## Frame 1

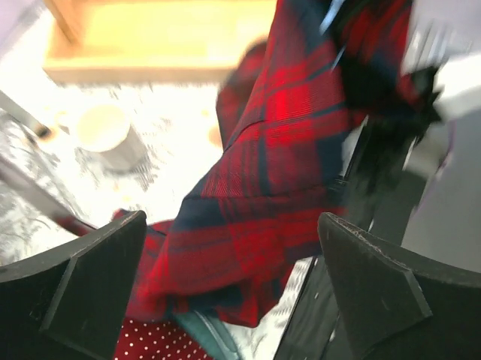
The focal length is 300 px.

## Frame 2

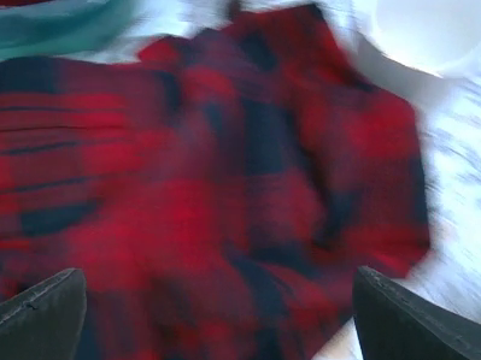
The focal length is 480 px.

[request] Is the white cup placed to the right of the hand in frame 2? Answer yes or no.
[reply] yes
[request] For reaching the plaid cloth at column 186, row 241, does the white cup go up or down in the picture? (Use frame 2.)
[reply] down
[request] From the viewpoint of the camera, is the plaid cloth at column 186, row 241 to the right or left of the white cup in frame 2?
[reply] left
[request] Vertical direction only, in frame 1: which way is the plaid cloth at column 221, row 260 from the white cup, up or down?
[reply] down
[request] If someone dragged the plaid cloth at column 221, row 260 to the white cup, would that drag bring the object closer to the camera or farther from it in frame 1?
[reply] farther
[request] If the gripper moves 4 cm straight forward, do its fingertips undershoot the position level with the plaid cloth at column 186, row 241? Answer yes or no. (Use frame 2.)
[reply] yes
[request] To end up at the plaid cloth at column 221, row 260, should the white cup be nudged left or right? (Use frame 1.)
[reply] right
